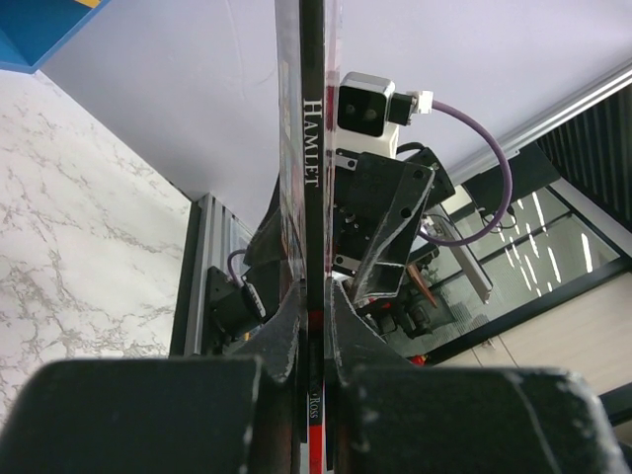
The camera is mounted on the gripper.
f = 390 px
distance from camera to the spot at (586,151) in centimetres?
About 385.5 cm.
I'd like to know the distance between the spot at (316,108) and the spot at (168,55). (in centimetres)
About 62.7 cm.
distance the spot at (29,136) and the spot at (160,67)
(in centimetres)
About 24.0 cm.
